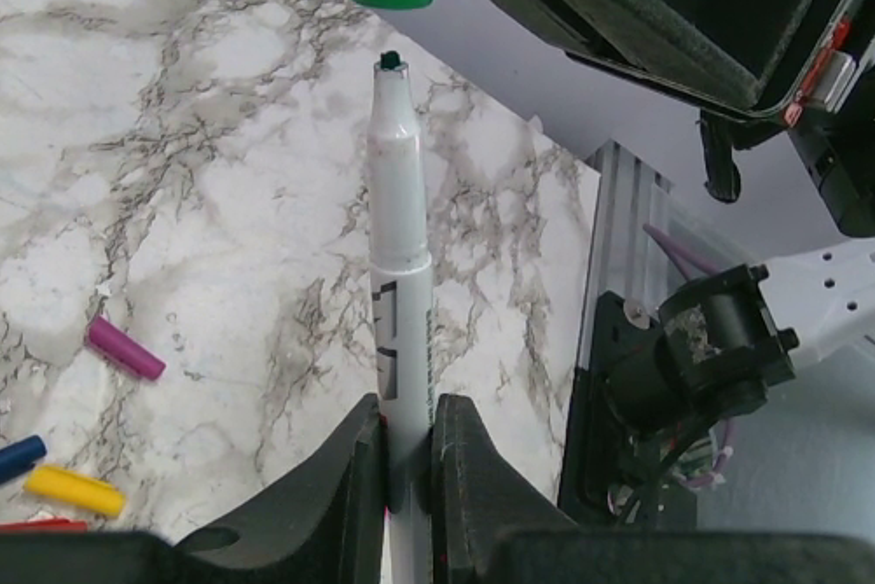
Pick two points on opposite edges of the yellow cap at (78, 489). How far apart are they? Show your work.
True size ≈ 4.0 cm
Edges: (31, 475), (123, 503)
Size in the image = √((123 − 31)² + (503 − 475)²) = 96 px
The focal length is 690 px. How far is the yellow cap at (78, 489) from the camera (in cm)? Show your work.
Distance = focal length × true size ÷ size in the image = 690 × 4.0 ÷ 96 = 28.8 cm
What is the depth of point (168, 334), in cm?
37.3
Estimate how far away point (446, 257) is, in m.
0.517
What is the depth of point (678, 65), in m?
0.112
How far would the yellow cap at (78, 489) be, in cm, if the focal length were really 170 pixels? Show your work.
Distance = focal length × true size ÷ size in the image = 170 × 4.0 ÷ 96 = 7.1 cm
